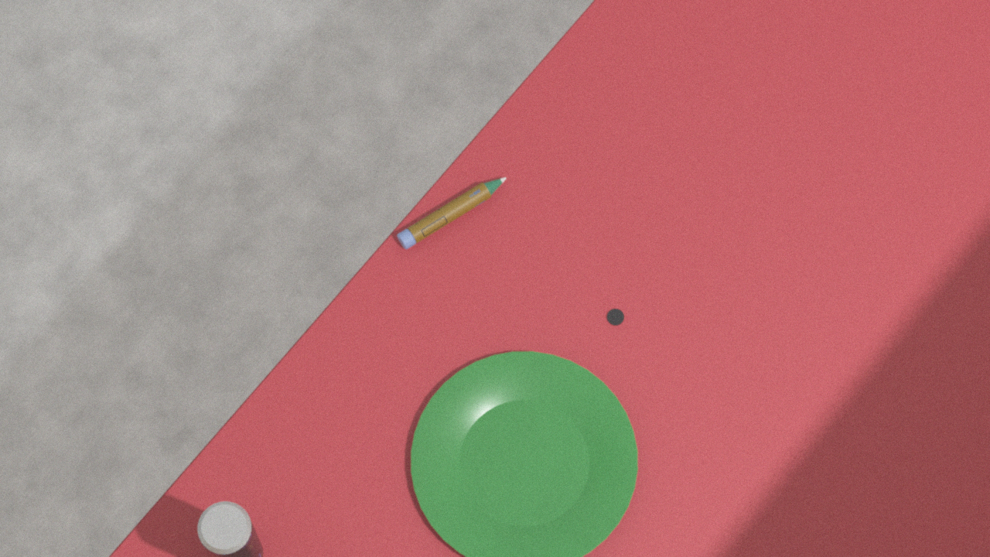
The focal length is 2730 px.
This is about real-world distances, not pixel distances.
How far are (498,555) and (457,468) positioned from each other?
0.102 meters

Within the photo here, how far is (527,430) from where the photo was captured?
283.3cm

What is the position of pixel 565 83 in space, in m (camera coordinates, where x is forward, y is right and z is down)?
(2.955, 0.077, -0.212)

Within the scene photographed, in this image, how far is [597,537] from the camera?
2.788 meters

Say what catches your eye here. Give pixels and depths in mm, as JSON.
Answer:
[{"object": "marker", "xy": [448, 213], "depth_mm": 2892}, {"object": "coin", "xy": [615, 316], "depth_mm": 2872}]

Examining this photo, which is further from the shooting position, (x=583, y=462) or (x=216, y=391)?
(x=216, y=391)

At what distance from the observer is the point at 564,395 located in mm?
2839

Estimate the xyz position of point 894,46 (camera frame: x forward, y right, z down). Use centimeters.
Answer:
(296.4, 43.4, -25.3)

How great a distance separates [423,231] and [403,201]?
0.743m

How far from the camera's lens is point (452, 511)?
2.801 metres

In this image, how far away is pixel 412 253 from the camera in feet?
9.508

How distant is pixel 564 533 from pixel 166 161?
1079 mm

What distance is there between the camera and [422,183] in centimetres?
363.4

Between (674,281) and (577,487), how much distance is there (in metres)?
0.248

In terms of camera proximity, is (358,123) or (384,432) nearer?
(384,432)

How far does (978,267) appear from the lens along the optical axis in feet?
9.469

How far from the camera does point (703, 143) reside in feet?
9.620
